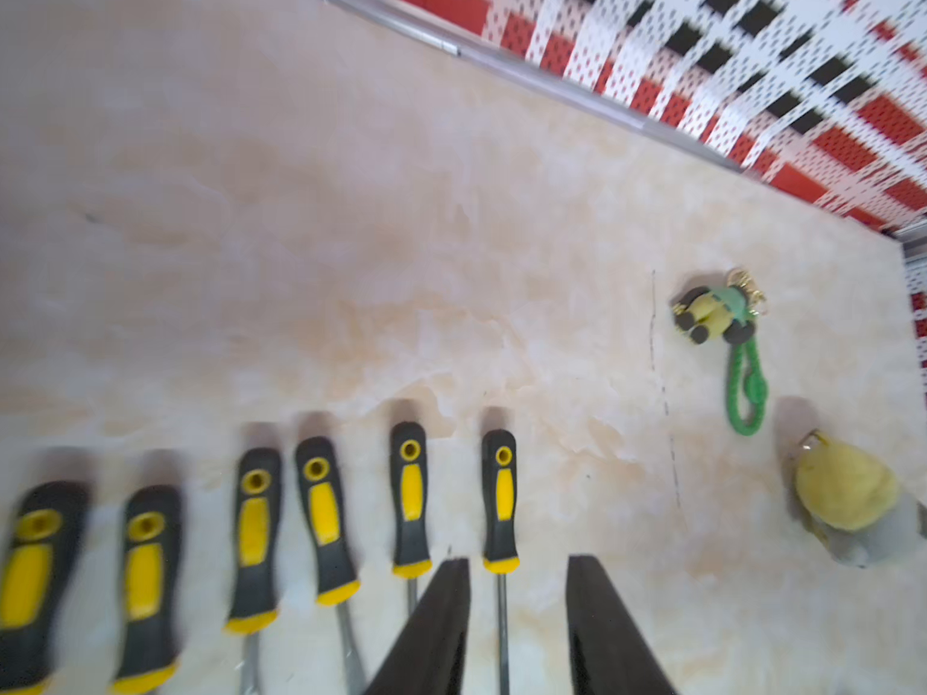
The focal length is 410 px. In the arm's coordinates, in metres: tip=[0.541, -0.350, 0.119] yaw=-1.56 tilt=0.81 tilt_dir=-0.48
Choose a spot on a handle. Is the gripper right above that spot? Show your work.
Handle: at (150, 555)
Going straight down, the gripper lands at: (420, 518)
Error right in the image ≈ -0.092 m
Error up in the image ≈ -0.005 m
Image right, in the arm's axes = (cos(yaw), sin(yaw)) = (cos(-1.56), sin(-1.56)) = (0.011, -1.000)
Image up, in the arm's axes = (-sin(yaw), cos(yaw)) = (1.000, 0.011)
Move = error right × image right + error up × image up = -0.092 × (0.011, -1.000) + (-0.005) × (1.000, 0.011) = (-0.006, 0.092) m
New position = tip + move = (0.541, -0.350) + (-0.006, 0.092) = (0.535, -0.258) m
Distance to move = √((-0.006)² + 0.092²) = 0.092 m
Lined up (within 0.02 m)? 0.092 ≥ 0.02, so no
